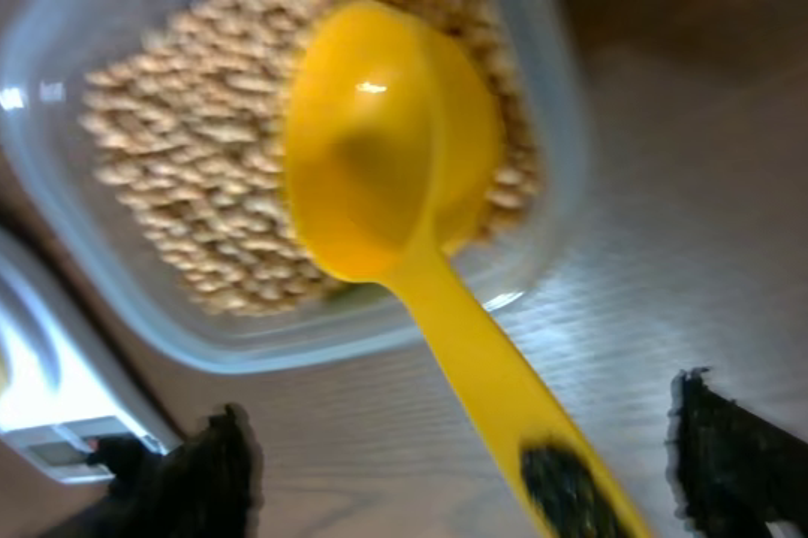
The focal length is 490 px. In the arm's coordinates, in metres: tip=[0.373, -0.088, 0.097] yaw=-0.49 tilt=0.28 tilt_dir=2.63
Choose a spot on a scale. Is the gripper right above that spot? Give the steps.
Scale: pixel (72, 402)
Going straight down, the gripper lands at: (524, 245)
Offset right in the picture ≈ -0.273 m
Offset up in the picture ≈ -0.133 m
Picture right, in the arm's axes = (cos(yaw), sin(yaw)) = (cos(-0.49), sin(-0.49)) = (0.882, -0.471)
Picture up, in the arm's axes = (-sin(yaw), cos(yaw)) = (0.471, 0.882)
Move = offset right · picture right + offset up · picture up = -0.273 · (0.882, -0.471) + (-0.133) · (0.471, 0.882) = (-0.303, 0.011) m
New position = tip + move = (0.373, -0.088) + (-0.303, 0.011) = (0.070, -0.077) m
Length of the move = √((-0.303)² + 0.011²) = 0.303 m
Lined up (within 0.02 m)? 0.303 ≥ 0.02, so no
